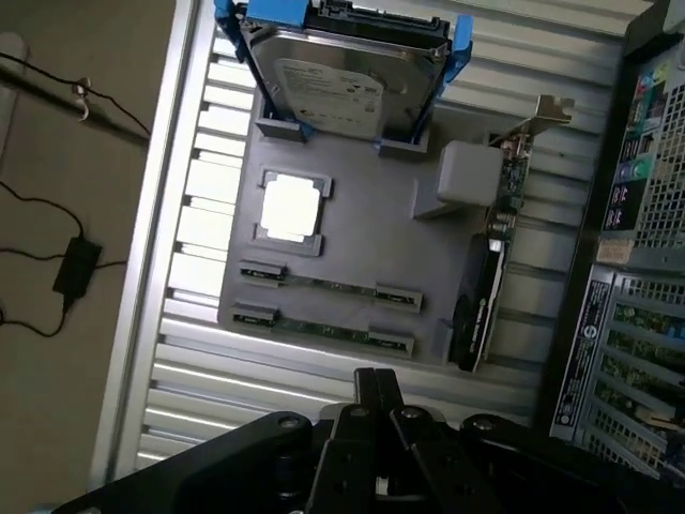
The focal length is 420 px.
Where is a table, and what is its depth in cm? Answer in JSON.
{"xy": [203, 353], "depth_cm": 35.8}
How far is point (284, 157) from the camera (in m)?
0.34
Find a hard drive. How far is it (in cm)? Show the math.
Location: (343, 80)
Endpoints: (236, 55), (449, 82)
Size in the image = sqrt((449 - 236)^2 + (82 - 55)^2) = 215 px
True size: about 11.0 cm
Depth = focal length * true size / size in the image = 420 * 11.0 / 215 = 21.5 cm
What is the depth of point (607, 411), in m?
0.30
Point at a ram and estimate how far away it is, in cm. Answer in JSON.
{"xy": [322, 329], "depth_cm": 34.4}
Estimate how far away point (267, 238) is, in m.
0.33
